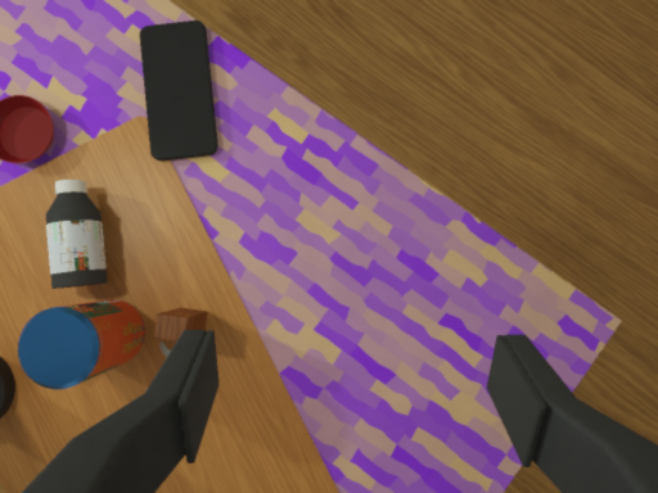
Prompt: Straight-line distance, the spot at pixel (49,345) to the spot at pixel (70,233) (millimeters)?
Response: 122 mm.

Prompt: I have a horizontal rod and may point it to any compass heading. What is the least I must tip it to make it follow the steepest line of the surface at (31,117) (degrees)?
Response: 0°.

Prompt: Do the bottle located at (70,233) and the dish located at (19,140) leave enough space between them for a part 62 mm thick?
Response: No.

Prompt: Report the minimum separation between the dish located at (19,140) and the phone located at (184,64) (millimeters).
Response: 103 mm.

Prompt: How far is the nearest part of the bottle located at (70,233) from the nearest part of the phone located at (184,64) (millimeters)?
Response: 75 mm.

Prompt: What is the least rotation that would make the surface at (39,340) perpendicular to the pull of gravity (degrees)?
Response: 0°.

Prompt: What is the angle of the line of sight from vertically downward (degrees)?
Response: 3°.

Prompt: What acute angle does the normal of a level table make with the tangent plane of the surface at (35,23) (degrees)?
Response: 90°.

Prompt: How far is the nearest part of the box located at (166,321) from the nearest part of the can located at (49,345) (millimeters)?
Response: 35 mm.

